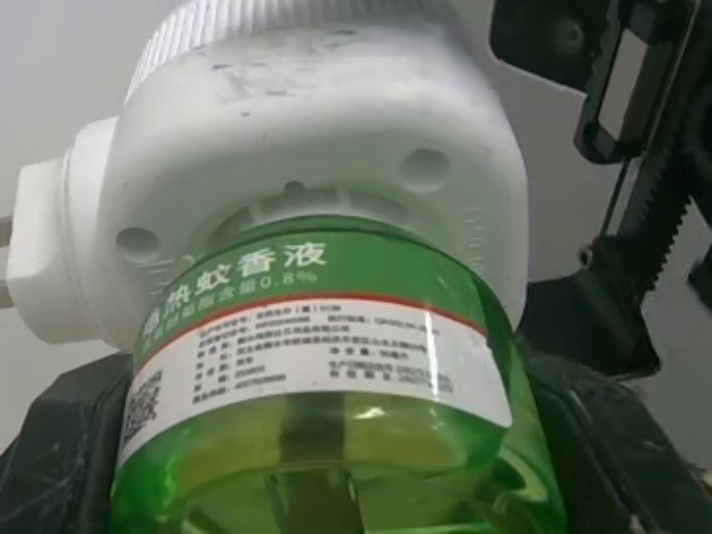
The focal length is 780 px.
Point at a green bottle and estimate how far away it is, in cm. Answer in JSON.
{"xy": [334, 485], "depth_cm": 6.1}
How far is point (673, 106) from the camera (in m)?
0.126
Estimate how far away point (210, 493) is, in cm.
6.2
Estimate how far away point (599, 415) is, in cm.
7.1
